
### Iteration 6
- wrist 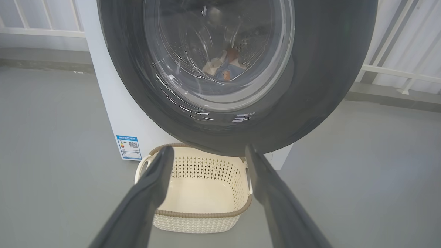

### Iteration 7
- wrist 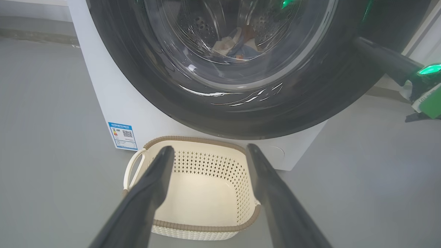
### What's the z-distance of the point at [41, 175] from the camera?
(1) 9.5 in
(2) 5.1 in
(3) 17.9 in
3


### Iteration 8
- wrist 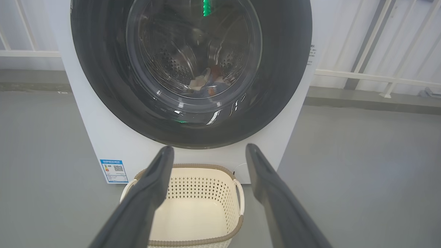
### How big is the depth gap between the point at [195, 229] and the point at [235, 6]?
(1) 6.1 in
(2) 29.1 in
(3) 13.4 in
1

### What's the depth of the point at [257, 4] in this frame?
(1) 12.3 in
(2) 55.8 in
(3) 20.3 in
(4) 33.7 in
1

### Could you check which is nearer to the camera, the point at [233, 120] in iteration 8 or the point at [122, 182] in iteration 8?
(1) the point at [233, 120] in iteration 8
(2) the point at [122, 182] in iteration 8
1

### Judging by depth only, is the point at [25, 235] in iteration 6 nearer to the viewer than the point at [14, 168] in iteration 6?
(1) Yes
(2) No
1


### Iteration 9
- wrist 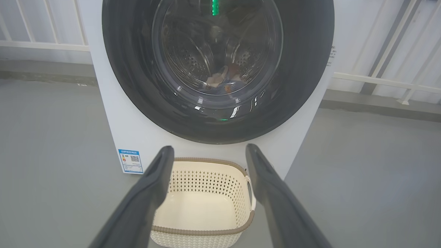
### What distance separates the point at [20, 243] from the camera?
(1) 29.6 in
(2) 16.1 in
2

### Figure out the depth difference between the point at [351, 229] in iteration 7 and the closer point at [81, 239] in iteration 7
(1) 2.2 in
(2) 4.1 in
2

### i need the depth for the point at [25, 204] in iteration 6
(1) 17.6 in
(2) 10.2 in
1

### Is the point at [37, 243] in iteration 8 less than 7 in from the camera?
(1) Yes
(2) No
2

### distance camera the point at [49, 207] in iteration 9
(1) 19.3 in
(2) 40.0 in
1

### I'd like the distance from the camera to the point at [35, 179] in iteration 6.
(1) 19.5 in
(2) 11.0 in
1

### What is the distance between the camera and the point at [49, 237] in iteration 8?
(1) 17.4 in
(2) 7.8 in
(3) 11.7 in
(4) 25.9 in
1

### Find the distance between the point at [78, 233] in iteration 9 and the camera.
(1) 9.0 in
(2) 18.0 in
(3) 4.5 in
2

